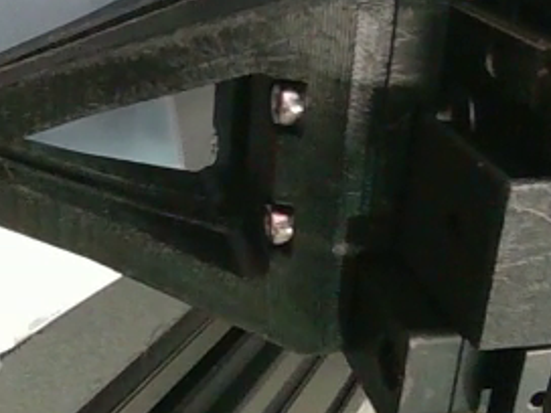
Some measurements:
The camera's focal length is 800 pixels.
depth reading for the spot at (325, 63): 0.11 metres
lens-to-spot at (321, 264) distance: 0.13 metres
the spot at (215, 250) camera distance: 0.14 metres
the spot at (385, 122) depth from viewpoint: 0.12 metres
